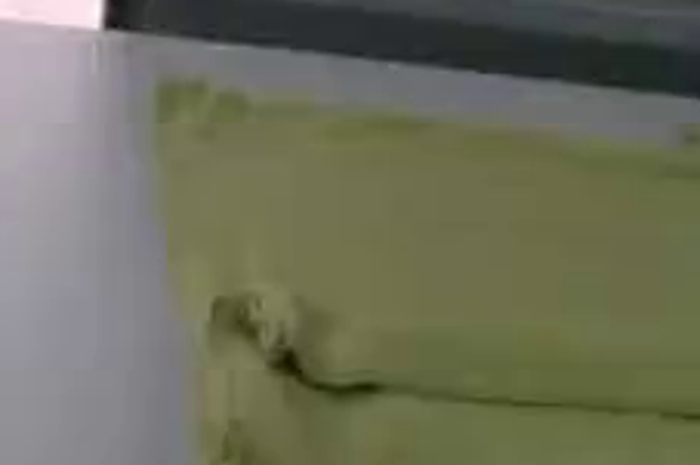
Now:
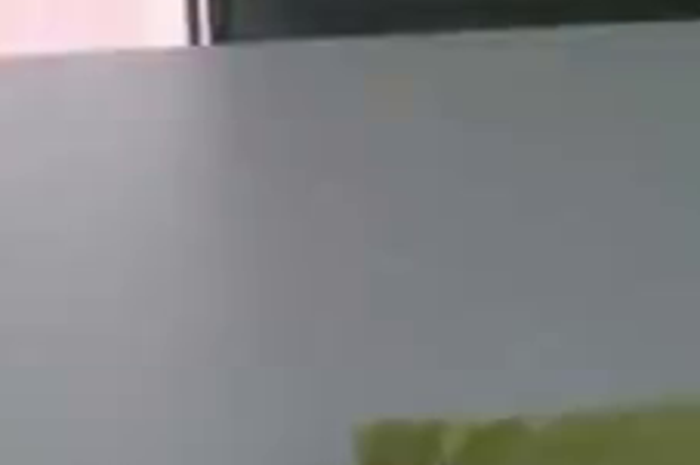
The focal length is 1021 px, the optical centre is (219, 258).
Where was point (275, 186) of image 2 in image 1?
[78, 129]
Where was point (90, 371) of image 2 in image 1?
out of view
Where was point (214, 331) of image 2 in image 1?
out of view
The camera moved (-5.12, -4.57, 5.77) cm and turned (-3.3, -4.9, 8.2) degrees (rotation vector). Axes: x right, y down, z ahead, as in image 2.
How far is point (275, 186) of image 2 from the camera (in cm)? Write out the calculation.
In image 1: (78, 129)
Lens distortion: small
With the camera's turn undone = (78, 129) rotated by (3.3, 4.9, -8.2) degrees = (144, 86)
Disparity in x = 144 − 275 = -131 px
Pixels from centre = 144 − 219 = -75 px
Depth = (focal length × move right − pixels from centre × move ahead) ÷ disparity = (1021 × (-5.12) − (-75) × 5.77) ÷ (-131) = (-5227.52 − (-432.75)) ÷ (-131) = -4794.77 ÷ (-131) = 36.6 cm
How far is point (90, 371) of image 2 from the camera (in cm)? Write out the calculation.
In image 1: out of view, so can't triangulate
Depth by eye ≈ 27.6 cm
